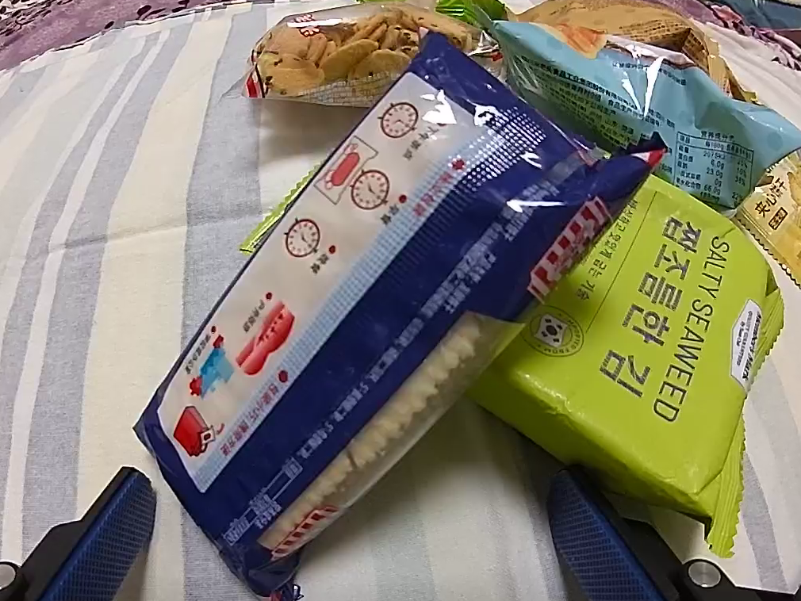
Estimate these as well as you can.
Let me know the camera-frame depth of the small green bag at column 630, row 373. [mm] 83 millimetres.
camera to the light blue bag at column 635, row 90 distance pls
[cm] 10.6 centimetres.
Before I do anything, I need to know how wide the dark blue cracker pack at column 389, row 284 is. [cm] 4.7 centimetres.
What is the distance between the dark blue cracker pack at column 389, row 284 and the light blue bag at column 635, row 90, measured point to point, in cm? 9.7 centimetres.
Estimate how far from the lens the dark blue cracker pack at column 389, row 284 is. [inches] 3.2 inches.
